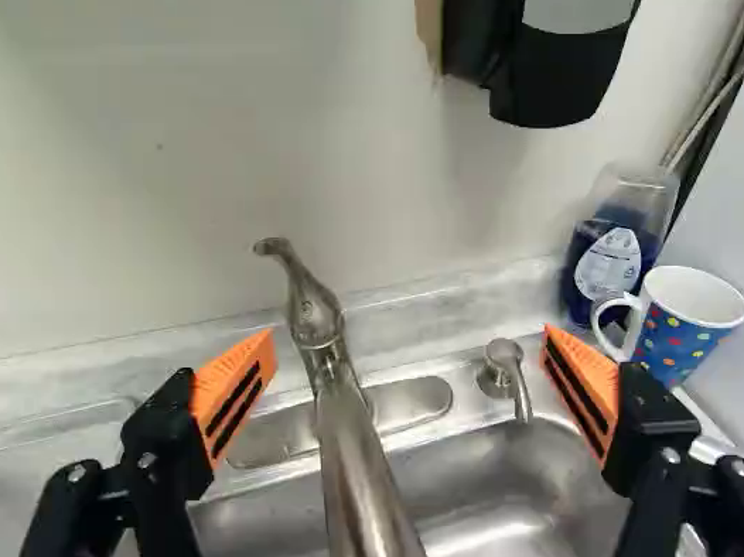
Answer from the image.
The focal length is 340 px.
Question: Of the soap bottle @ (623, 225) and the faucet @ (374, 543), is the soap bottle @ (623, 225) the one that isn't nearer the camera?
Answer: yes

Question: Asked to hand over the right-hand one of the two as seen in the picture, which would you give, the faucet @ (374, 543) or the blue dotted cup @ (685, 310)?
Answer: the blue dotted cup

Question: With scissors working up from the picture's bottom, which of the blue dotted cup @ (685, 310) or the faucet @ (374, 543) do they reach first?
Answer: the faucet

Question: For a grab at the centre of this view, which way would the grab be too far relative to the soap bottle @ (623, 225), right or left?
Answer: left

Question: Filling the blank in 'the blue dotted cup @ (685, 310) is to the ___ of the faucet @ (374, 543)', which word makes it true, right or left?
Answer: right

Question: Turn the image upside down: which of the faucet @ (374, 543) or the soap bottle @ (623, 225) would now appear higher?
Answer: the faucet

